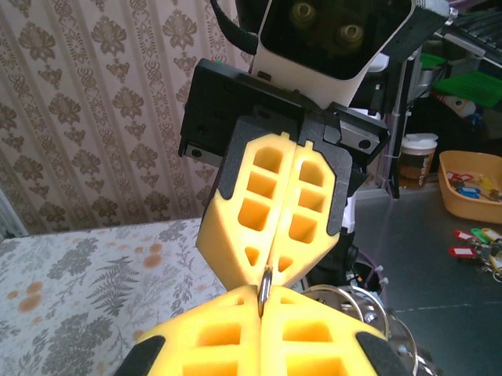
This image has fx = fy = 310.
width (the cup) ... 7.8 centimeters
the red tag at <463, 252> depth from viewpoint ... 61.3 centimeters
lens-to-cup distance ... 76.3 centimeters
longest side of the cup ... 14.3 centimeters
